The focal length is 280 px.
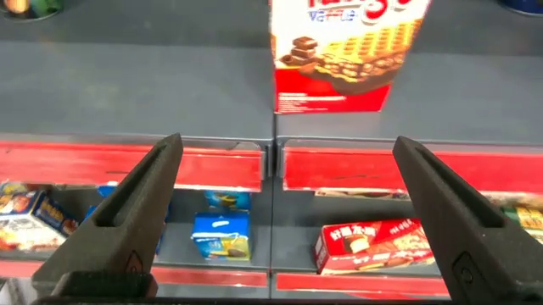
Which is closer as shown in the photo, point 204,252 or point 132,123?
point 132,123

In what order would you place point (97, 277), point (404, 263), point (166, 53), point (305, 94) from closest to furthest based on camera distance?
point (97, 277) < point (305, 94) < point (166, 53) < point (404, 263)

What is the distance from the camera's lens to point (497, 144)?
0.736 feet

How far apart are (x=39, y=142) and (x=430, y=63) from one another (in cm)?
38.4

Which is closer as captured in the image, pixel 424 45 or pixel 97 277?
pixel 97 277

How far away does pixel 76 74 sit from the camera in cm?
28.5

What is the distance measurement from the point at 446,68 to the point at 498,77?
4.9cm

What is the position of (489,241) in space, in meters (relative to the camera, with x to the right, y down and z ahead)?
(0.057, 0.023, 0.071)

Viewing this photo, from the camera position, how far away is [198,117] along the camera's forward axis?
0.817 ft

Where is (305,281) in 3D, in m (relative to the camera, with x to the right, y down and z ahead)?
(0.073, 0.263, 0.557)

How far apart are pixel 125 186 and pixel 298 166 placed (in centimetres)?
16.2

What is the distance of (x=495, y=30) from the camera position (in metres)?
0.330

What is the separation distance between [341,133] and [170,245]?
493 mm

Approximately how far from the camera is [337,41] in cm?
19.4

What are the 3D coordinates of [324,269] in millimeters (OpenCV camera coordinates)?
(102, 222, 518)

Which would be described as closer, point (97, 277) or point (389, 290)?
point (97, 277)

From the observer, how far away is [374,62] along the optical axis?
0.207 m

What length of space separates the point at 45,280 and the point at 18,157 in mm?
246

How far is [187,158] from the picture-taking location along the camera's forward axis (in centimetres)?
23.3

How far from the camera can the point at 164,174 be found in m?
0.099

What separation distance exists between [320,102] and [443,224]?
0.164 metres

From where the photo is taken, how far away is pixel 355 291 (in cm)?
55.5

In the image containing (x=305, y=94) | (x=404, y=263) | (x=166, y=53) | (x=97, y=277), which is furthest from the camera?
(x=404, y=263)
